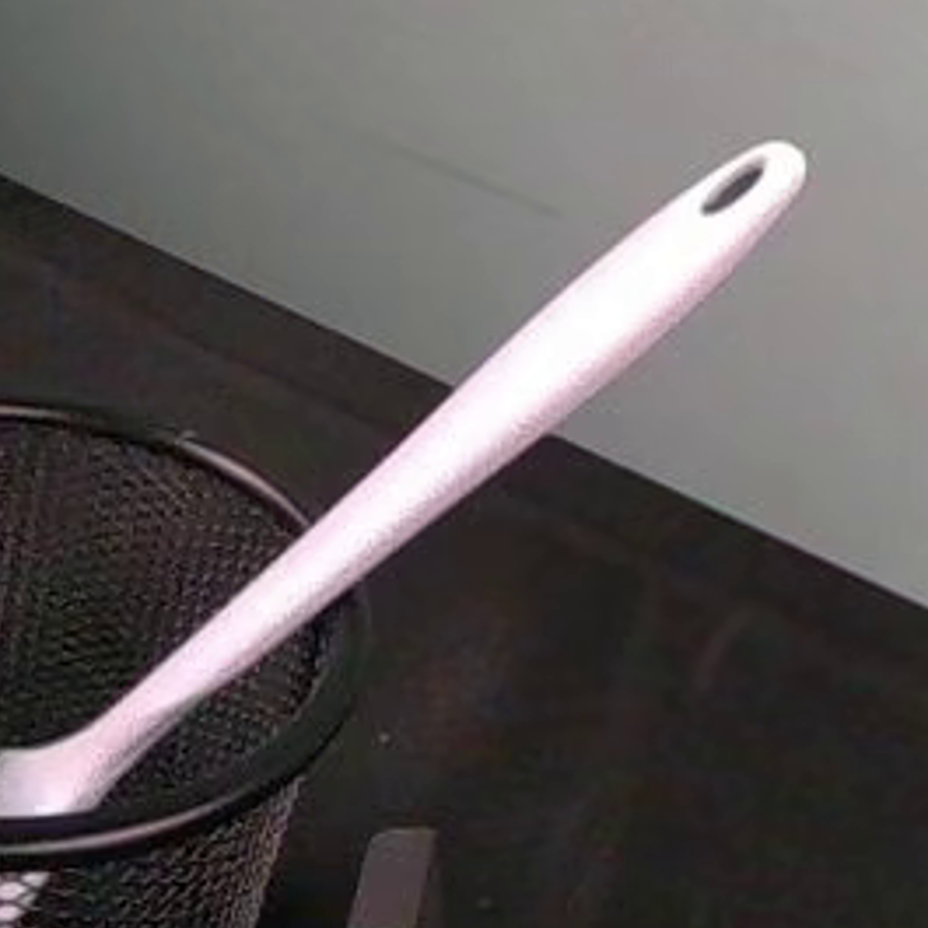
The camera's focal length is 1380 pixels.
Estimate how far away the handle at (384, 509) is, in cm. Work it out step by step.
Physical size ≈ 12.8 cm
Opposite edges: (82, 768), (800, 153)
Size in pixels = √((800 − 82)² + (768 − 153)²) = 945 px
Depth = focal length × physical size / size in pixels = 1380 × 12.8 / 945 = 18.7 cm
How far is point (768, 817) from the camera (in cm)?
32.6
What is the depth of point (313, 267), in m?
0.832
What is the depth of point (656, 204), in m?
0.750
